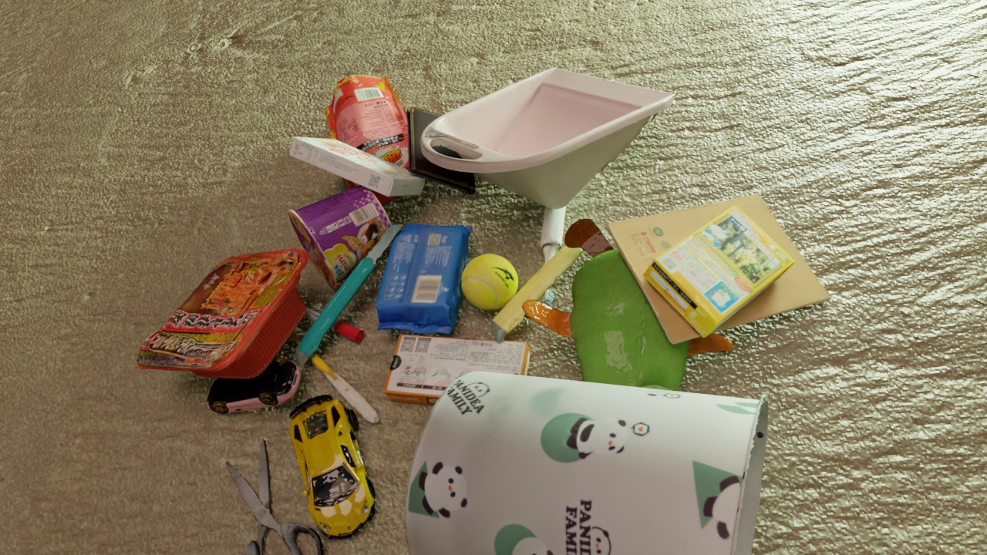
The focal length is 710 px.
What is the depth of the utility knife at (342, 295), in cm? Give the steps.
Edge pixels: (396, 224), (297, 363)
True span parallel to the image plane ≈ 20.4 cm
Apparent span = √((396 - 297)² + (363 - 224)²) = 171 px
Depth = focal length · true span / apparent span = 710 · 20.4 / 171 = 84.7 cm
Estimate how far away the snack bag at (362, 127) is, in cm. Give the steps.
Edge pixels: (384, 77), (384, 160)
True span parallel to the image plane ≈ 11.8 cm
Apparent span = 160 - 77 = 83 px
Depth = focal length · true span / apparent span = 710 · 11.8 / 83 = 100.9 cm
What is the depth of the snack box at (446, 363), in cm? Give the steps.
Edge pixels: (390, 366), (525, 374)
True span parallel to the image plane ≈ 15.0 cm
Apparent span = √((525 - 390)² + (374 - 366)²) = 135 px
Depth = focal length · true span / apparent span = 710 · 15.0 / 135 = 78.9 cm
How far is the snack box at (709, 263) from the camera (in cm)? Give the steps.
Edge pixels: (672, 306), (763, 231)
True span parallel to the image plane ≈ 11.9 cm
Apparent span = √((763 - 672)² + (306 - 231)²) = 118 px
Depth = focal length · true span / apparent span = 710 · 11.9 / 118 = 71.6 cm
